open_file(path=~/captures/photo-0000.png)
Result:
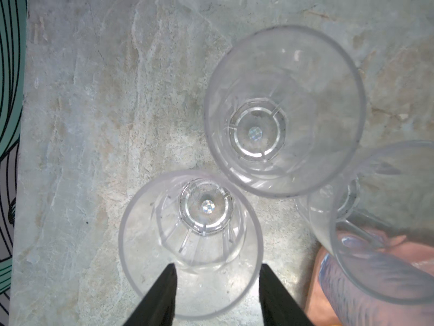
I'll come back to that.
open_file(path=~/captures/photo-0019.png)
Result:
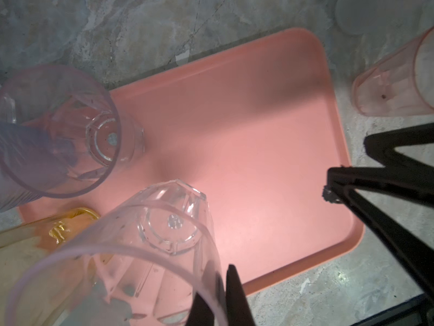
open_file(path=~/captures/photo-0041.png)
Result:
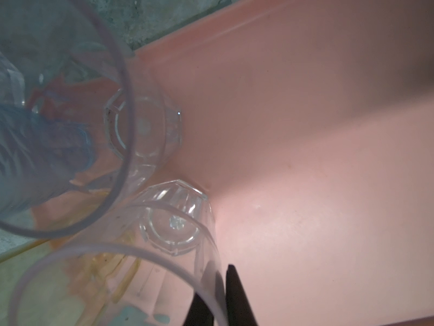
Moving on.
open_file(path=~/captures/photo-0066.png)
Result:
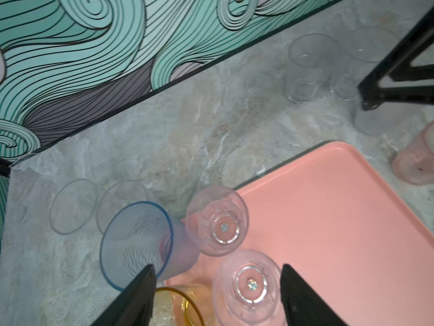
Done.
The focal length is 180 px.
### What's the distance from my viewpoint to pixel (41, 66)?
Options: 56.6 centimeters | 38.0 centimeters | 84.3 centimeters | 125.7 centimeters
38.0 centimeters

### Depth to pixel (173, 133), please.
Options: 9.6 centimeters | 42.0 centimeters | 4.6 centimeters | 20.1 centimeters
42.0 centimeters

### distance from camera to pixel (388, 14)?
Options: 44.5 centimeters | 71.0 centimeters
44.5 centimeters

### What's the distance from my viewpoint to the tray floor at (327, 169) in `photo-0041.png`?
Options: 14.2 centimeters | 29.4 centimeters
14.2 centimeters

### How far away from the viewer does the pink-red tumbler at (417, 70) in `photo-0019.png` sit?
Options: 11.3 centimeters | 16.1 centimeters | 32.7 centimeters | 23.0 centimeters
16.1 centimeters

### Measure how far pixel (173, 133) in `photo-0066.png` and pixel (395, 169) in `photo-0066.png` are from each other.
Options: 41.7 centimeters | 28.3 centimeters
41.7 centimeters

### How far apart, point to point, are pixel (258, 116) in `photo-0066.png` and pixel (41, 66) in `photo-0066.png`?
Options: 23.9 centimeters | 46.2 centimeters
46.2 centimeters

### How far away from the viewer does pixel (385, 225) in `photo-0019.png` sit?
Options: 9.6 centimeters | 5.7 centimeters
9.6 centimeters

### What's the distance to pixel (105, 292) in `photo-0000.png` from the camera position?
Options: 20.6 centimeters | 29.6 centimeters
20.6 centimeters

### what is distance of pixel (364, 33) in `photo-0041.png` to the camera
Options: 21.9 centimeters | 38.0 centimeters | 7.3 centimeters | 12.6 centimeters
12.6 centimeters

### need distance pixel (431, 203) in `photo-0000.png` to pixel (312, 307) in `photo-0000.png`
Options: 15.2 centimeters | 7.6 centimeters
15.2 centimeters

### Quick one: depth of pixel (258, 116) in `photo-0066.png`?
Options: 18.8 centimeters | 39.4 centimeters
39.4 centimeters

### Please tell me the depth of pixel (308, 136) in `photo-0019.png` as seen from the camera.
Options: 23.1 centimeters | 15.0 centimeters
23.1 centimeters

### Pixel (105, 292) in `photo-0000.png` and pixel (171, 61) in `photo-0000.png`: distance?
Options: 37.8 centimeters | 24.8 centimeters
24.8 centimeters

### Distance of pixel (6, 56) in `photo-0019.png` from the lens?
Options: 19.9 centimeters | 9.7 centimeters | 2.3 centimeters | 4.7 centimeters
19.9 centimeters

